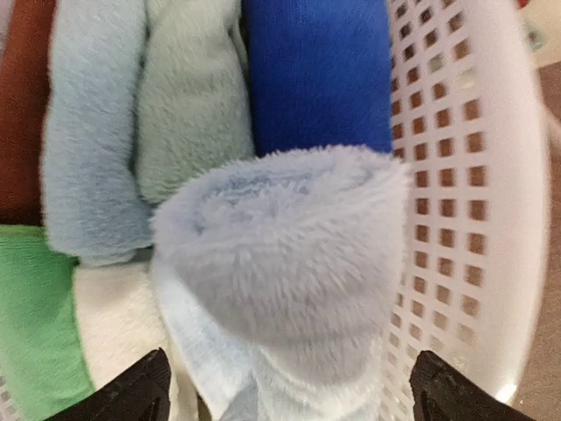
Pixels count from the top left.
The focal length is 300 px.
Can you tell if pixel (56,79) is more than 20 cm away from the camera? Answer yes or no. No.
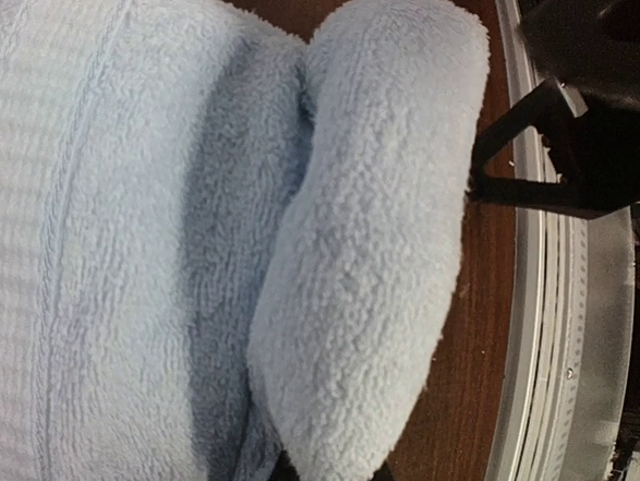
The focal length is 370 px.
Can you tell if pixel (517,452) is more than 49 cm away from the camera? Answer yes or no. No.
